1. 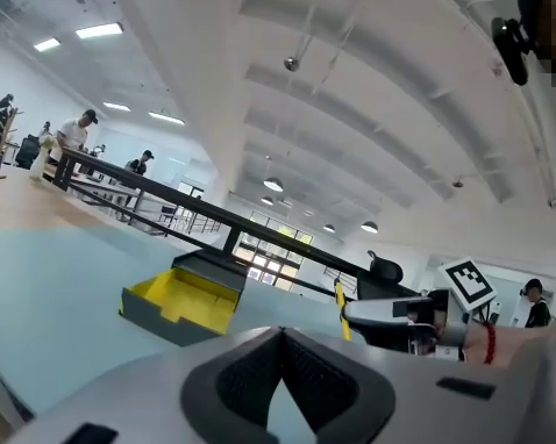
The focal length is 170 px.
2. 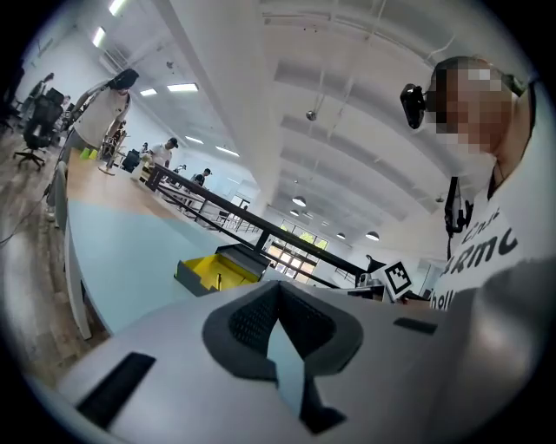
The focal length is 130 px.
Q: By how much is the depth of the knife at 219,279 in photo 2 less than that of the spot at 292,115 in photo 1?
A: 3.3 m
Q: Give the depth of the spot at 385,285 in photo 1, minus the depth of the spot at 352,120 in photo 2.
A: -1.3 m
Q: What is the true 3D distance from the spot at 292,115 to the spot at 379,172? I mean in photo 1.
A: about 2.5 m
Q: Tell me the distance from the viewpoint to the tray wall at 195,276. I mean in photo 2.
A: about 0.3 m
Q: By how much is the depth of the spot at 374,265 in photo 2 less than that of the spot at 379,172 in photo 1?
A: 3.3 m
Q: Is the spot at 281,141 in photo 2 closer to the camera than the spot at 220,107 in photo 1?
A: no
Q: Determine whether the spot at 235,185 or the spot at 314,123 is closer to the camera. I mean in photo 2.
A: the spot at 314,123
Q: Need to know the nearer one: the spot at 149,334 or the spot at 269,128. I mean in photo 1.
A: the spot at 149,334
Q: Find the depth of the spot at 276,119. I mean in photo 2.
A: about 2.9 m
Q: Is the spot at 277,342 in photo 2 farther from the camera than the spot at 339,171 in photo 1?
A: no
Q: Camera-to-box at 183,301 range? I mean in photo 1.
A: about 0.4 m
